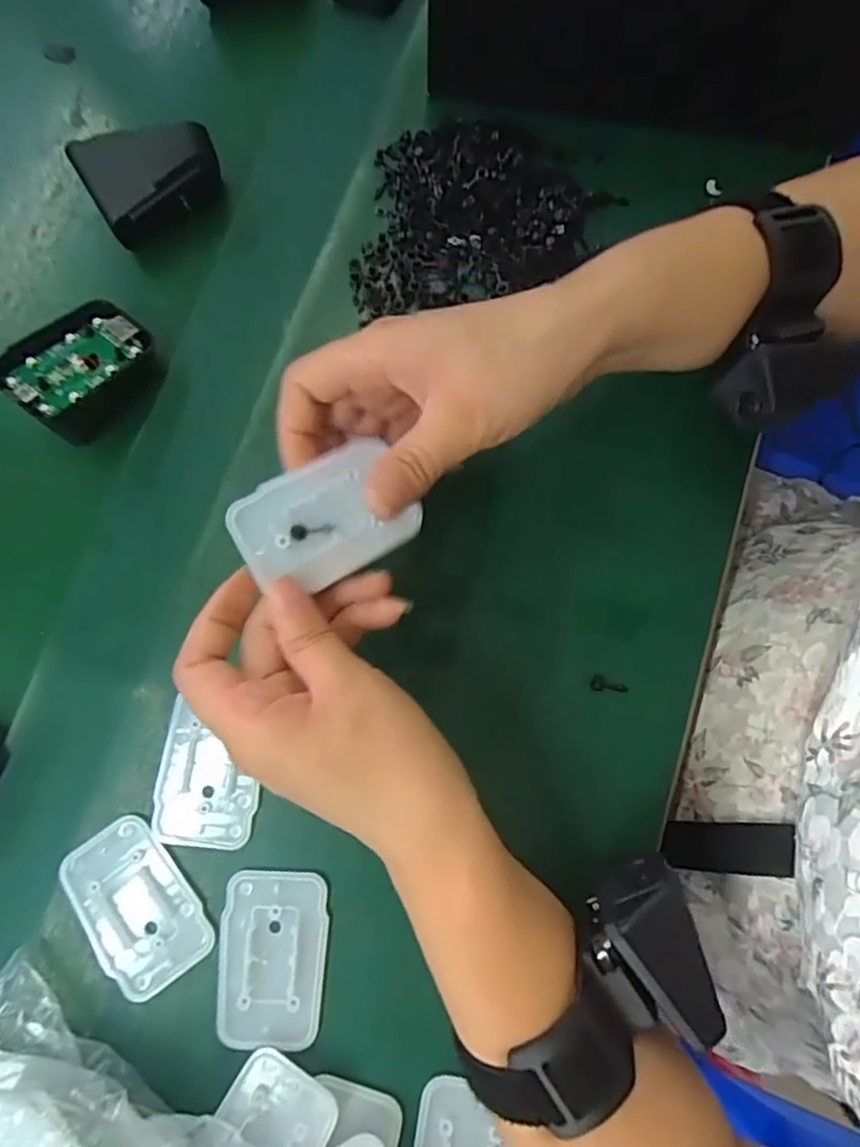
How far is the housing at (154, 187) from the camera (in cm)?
32.7
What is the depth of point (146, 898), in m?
0.270
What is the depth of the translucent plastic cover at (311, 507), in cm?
24.7
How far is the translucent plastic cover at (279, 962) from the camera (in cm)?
26.9
